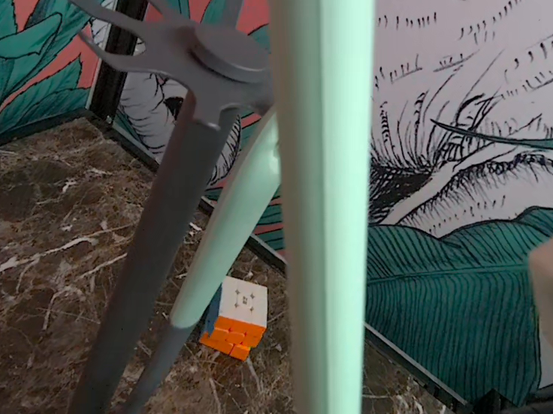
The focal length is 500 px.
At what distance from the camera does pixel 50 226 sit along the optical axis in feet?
2.026

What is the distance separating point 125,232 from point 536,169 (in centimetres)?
51.1

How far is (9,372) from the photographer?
0.490 m

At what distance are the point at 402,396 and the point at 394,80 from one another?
15.01 inches

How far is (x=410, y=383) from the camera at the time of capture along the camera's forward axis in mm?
671

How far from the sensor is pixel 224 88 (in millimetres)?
156

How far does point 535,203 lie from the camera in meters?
0.596

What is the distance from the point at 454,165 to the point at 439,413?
305 millimetres

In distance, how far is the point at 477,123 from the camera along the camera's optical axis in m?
0.593

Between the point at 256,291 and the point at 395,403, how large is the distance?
227mm

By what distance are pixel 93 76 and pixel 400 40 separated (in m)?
0.477

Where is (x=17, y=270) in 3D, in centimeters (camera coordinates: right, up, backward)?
(-26.4, -6.0, -56.3)

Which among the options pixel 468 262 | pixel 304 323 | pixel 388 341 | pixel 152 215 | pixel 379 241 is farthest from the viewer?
pixel 388 341

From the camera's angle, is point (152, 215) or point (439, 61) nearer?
point (152, 215)

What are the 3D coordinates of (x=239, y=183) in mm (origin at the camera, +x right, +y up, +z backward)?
(-11, 7, -163)

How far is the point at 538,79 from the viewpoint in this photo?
54.1 cm

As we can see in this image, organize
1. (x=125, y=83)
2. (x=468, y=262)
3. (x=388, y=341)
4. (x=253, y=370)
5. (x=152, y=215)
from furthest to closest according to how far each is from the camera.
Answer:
(x=125, y=83), (x=388, y=341), (x=468, y=262), (x=253, y=370), (x=152, y=215)

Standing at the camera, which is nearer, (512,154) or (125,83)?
(512,154)

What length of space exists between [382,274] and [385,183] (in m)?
0.137

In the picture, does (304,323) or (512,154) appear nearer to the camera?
(304,323)

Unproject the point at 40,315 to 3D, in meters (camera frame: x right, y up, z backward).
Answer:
(-0.230, -0.099, -0.539)

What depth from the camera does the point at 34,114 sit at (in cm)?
75.6

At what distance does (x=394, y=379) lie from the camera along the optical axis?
2.183 ft
